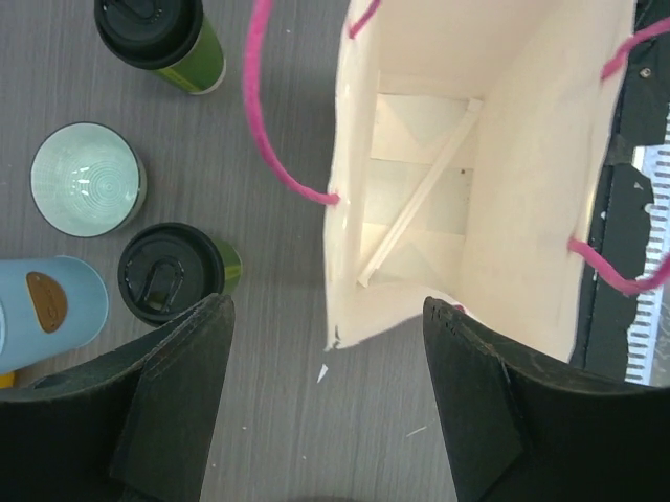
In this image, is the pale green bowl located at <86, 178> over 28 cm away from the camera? yes
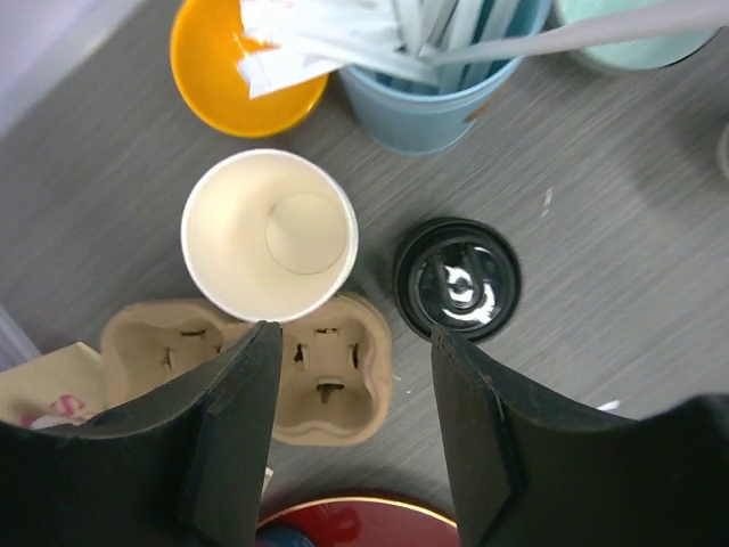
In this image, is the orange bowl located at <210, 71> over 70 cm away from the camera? no
